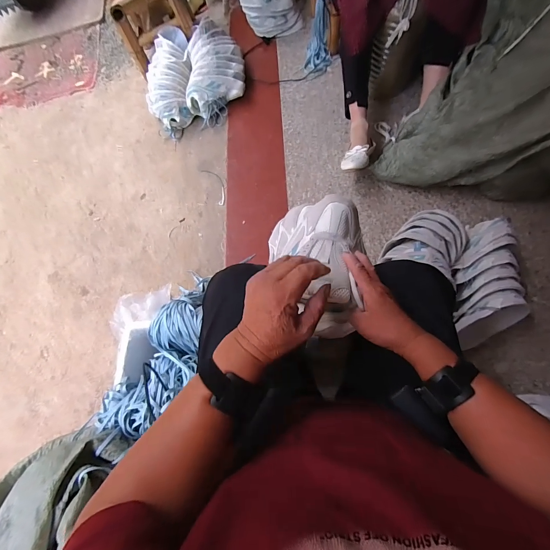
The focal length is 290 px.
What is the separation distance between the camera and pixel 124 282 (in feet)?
3.351

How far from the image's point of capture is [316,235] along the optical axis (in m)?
0.456

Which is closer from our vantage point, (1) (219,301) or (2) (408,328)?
(2) (408,328)

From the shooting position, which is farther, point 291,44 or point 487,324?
point 291,44

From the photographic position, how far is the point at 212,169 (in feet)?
3.590

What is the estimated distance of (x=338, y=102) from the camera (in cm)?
115.1

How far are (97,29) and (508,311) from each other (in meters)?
2.166

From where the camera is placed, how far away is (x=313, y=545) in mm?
194

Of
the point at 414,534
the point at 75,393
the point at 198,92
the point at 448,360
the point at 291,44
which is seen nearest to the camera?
the point at 414,534

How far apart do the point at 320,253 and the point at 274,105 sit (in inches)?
37.61

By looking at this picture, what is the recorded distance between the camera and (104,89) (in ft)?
4.499

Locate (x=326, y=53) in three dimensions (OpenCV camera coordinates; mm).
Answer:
(216, -923, 1220)

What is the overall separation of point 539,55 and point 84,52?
1885 millimetres

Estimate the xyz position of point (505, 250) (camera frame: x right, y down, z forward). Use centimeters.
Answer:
(59.4, -6.4, 75.5)

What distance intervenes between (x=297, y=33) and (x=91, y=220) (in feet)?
3.865

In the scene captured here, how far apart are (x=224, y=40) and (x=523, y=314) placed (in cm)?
136.7

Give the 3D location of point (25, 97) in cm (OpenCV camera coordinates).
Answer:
(-120.3, -85.3, 140.8)

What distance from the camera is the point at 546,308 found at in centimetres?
82.2

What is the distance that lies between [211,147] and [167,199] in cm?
26.8

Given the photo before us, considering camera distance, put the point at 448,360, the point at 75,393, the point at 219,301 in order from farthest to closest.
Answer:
the point at 75,393, the point at 219,301, the point at 448,360

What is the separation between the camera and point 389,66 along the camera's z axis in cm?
99.5

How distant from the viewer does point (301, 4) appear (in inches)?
50.44

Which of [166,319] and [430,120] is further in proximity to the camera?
[430,120]
